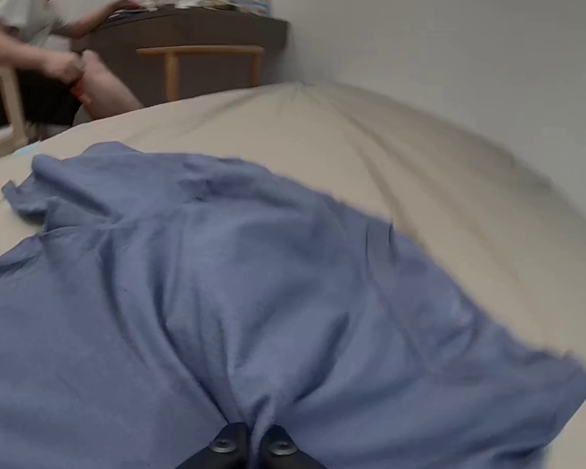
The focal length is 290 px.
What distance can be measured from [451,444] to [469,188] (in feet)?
1.39

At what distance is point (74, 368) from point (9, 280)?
0.10 meters

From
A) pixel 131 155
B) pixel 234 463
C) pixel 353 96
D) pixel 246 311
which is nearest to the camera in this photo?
pixel 234 463

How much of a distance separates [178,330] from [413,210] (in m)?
0.27

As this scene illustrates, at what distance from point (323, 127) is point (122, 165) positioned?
350mm

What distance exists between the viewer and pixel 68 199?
0.21m

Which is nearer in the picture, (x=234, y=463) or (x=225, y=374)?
(x=234, y=463)

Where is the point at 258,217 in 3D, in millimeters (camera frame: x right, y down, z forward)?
(-23, -11, 198)

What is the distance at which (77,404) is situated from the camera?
94 millimetres

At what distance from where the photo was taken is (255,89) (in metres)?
0.72

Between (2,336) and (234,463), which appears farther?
(2,336)

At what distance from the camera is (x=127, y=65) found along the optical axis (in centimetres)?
99.2

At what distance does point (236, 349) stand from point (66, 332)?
0.317 ft

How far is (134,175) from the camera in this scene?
0.24 metres

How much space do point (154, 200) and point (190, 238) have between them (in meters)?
0.06

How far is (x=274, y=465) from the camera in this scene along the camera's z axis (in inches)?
2.56

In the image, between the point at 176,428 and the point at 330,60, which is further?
the point at 330,60

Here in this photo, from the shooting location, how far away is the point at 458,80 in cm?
94.3

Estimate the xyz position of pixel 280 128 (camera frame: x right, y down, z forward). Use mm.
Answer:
(-18, -171, 458)

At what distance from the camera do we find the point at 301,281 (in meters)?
0.17

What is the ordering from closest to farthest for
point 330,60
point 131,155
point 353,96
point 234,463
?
point 234,463, point 131,155, point 353,96, point 330,60

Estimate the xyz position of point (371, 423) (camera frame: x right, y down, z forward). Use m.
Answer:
(0.040, 0.087, 0.117)

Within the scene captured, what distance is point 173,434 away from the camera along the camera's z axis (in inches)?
3.78
